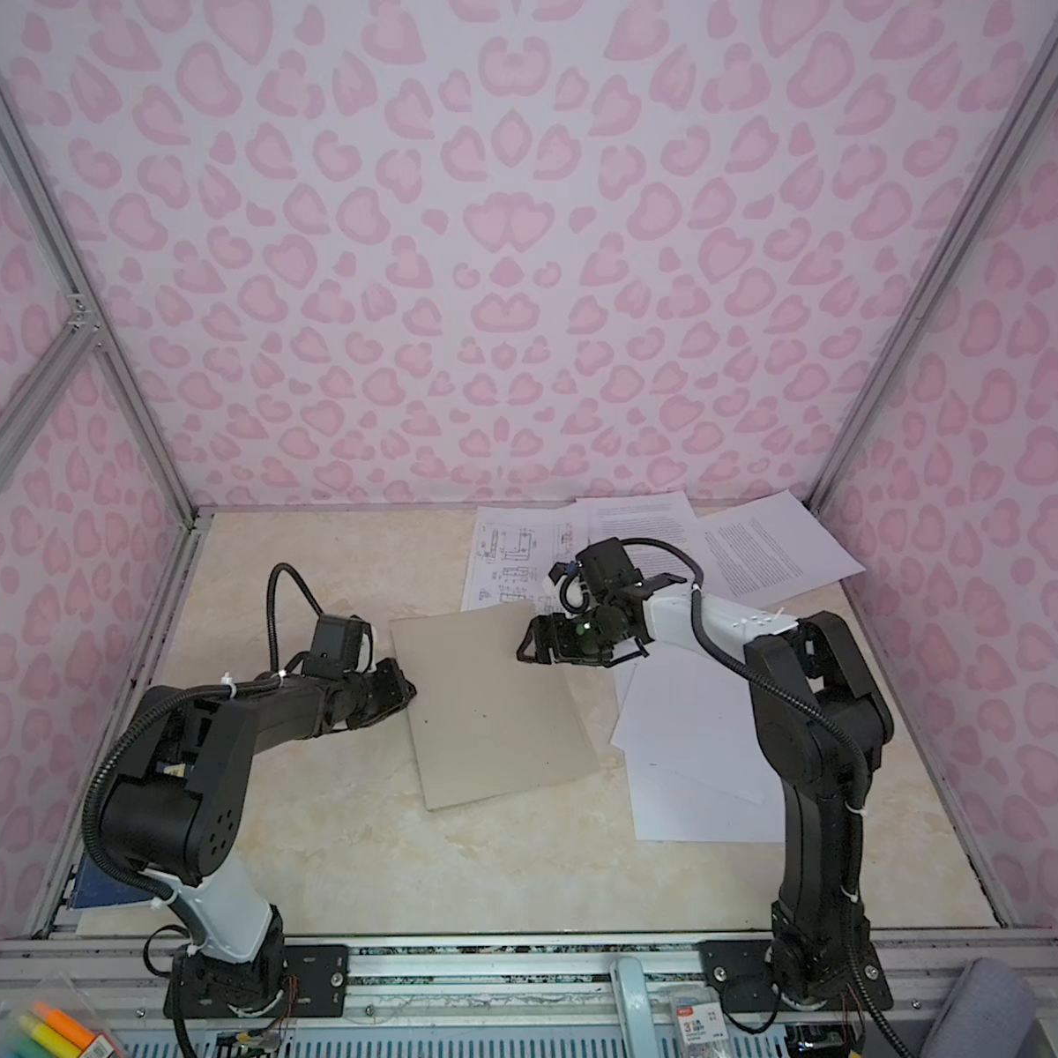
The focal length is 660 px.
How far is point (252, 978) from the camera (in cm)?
64.0
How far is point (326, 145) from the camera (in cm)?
82.1
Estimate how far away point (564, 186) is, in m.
0.857
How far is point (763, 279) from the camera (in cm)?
94.7
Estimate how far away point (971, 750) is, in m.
0.904
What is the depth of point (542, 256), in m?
0.924
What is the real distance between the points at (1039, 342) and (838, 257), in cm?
26.7
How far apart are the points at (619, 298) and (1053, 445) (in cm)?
56.5
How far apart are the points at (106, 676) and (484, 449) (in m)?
0.719
